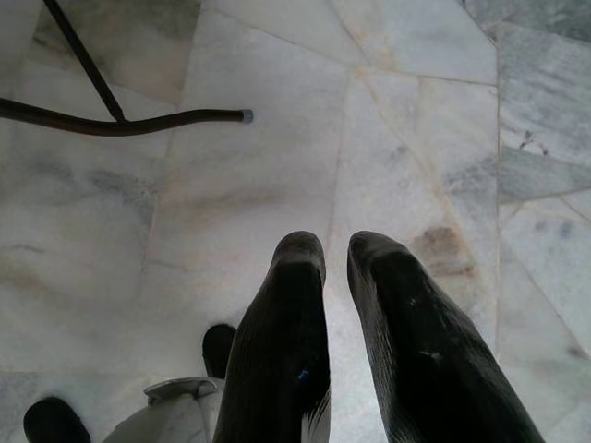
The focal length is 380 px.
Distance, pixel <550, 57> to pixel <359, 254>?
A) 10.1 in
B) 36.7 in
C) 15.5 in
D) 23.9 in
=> B
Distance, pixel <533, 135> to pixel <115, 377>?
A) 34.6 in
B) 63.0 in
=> A
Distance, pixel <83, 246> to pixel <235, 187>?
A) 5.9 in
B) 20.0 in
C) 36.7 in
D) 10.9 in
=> D
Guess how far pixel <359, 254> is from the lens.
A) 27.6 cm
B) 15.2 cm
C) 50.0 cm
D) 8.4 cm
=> D
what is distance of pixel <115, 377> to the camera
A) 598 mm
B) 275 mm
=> A
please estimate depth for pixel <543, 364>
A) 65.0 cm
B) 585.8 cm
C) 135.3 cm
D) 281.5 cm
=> A
